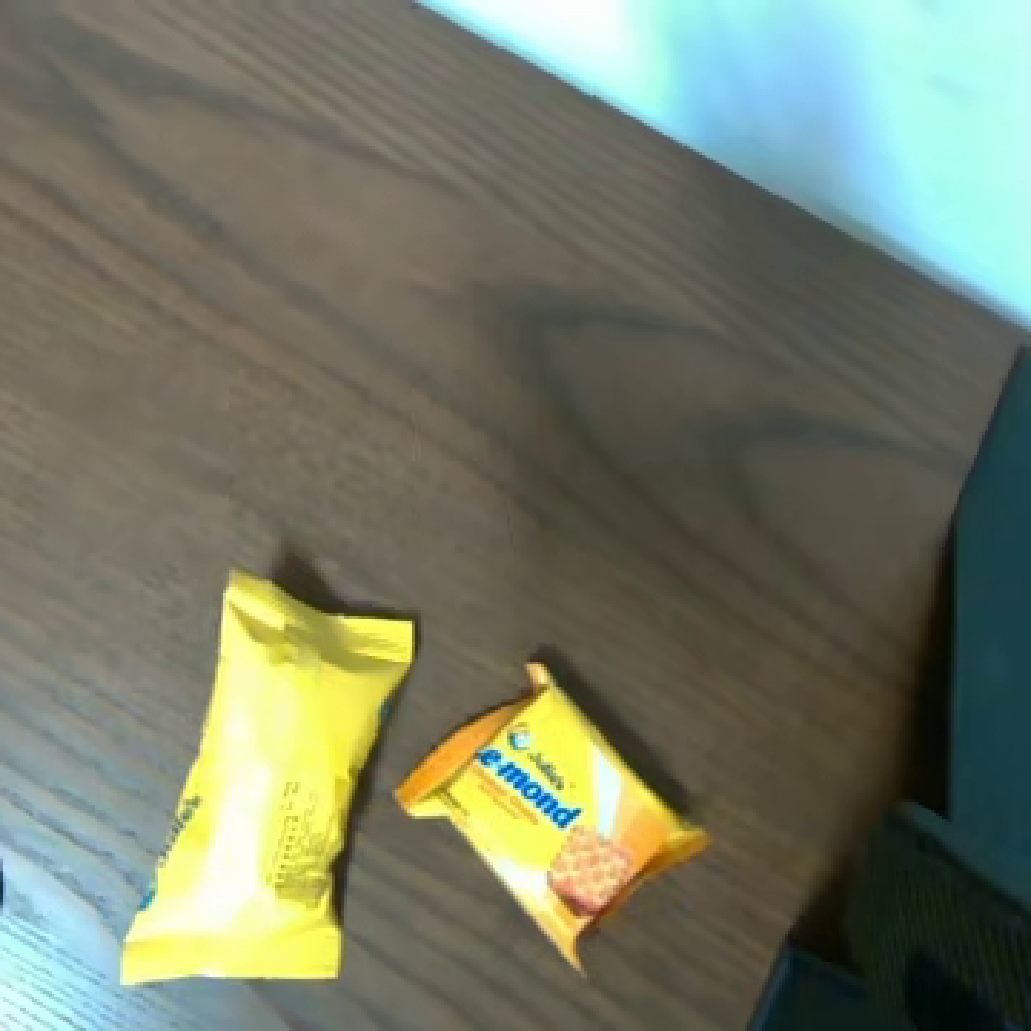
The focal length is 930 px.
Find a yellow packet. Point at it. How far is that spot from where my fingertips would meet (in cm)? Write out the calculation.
Where the fingertips would meet: at (407, 845), depth ~ 9.5 cm
Yellow packet: at (233, 917), depth ~ 26.8 cm
Forward = object depth - fingertip depth = 26.8 - 9.5 = 17.3 cm
Right of the fingertips ~ -5.2 cm
Down from the fingertips ~ 8.2 cm
Distance = sqrt(forward**2 + right**2 + down**2) = sqrt(17.3**2 + (-5.2)**2 + 8.2**2) = 19.8 cm
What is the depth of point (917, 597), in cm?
33.6
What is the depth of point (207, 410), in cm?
32.3
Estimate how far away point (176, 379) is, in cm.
32.5
